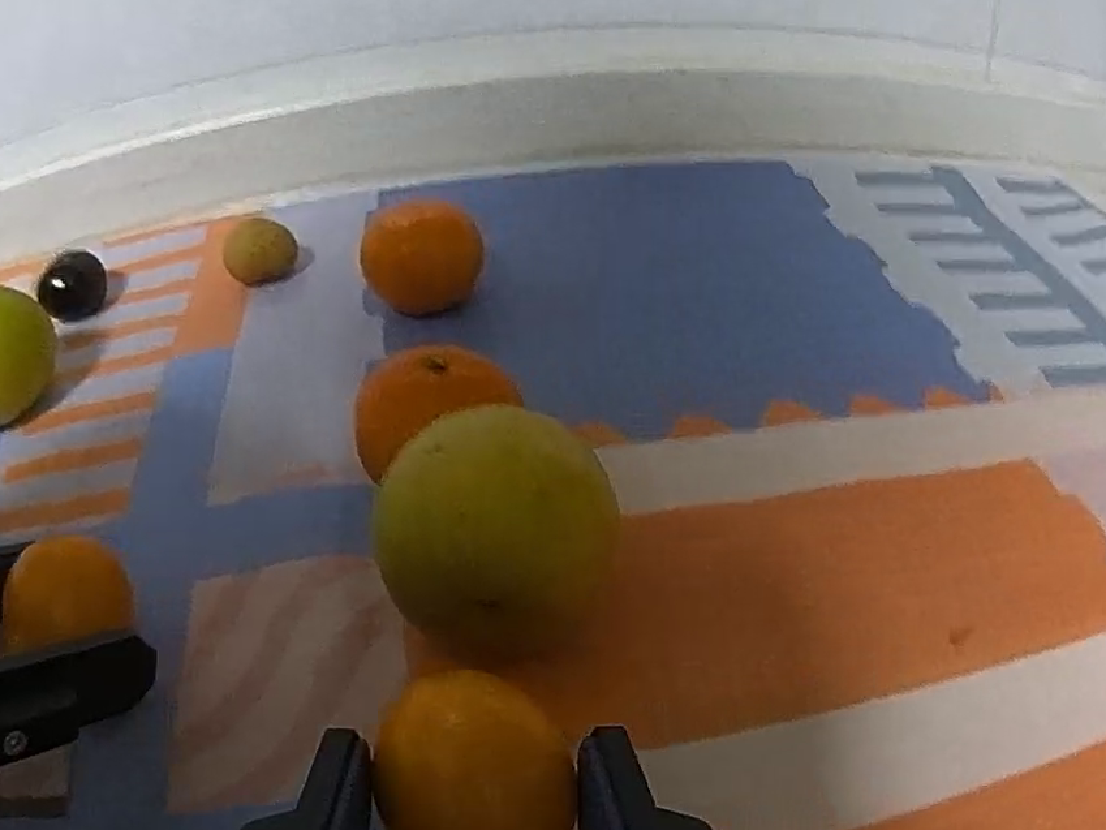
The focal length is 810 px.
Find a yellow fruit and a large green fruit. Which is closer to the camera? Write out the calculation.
Yellow fruit: pixel (472, 769), depth ≈ 10.8 cm
Large green fruit: pixel (494, 511), depth ≈ 13.8 cm
Compare the depths: 10.8 < 13.8
Closer to the camera: yellow fruit
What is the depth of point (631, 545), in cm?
18.3
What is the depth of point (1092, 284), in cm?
25.6
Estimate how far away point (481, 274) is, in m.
0.271
